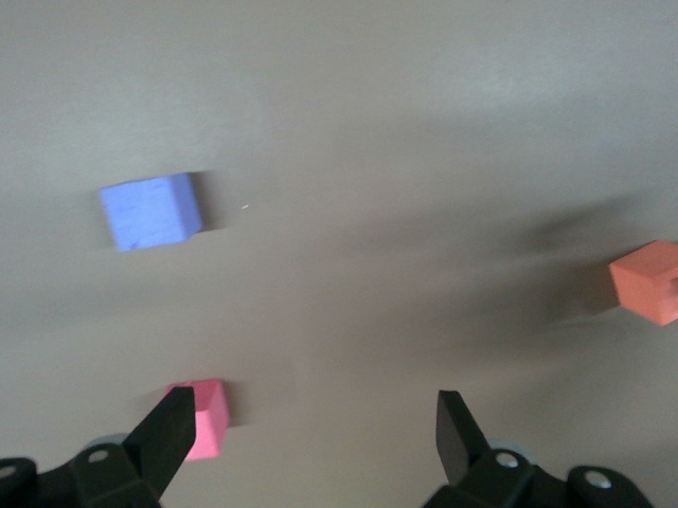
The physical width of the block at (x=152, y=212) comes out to 58 millimeters.
